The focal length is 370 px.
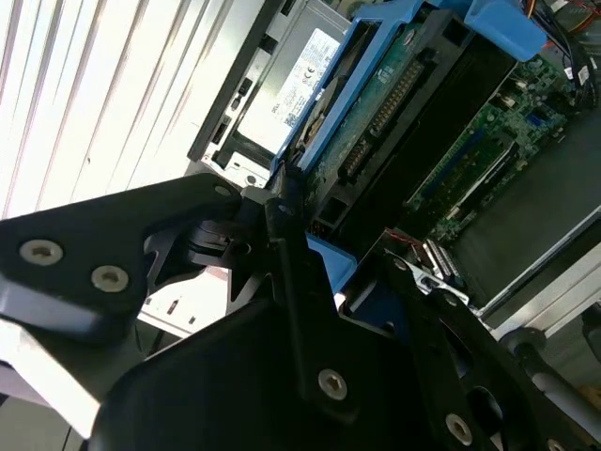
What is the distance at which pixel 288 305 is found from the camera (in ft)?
0.27

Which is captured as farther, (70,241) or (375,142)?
(375,142)

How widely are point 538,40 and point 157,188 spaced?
0.364 ft

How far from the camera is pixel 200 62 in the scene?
43.6 cm

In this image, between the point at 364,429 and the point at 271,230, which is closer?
the point at 364,429

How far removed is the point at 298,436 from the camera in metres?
0.06

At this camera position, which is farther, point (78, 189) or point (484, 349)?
point (78, 189)

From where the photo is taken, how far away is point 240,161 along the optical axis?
31.4 cm

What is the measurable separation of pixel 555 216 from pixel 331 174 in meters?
0.37

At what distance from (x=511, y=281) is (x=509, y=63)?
0.33 m

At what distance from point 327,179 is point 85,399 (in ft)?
0.32

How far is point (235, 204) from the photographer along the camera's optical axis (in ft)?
0.37

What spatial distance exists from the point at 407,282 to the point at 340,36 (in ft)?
0.73

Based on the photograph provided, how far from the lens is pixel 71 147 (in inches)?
19.25

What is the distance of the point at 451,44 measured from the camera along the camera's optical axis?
0.11 m

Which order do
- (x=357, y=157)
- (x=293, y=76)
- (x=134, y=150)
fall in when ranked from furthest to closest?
(x=134, y=150) > (x=293, y=76) > (x=357, y=157)

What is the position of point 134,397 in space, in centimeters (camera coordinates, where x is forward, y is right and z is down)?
(5.6, -2.5, 2.7)

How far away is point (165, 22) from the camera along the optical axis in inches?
16.35

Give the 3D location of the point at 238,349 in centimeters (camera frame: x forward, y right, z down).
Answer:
(7.2, -1.2, 2.5)

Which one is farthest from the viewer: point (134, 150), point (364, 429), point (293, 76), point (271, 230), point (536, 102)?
point (134, 150)

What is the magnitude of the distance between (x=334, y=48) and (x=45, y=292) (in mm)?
270

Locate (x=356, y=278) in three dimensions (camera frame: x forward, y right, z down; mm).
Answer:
(136, 21, 20)

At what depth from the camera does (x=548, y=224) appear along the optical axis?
1.291 feet
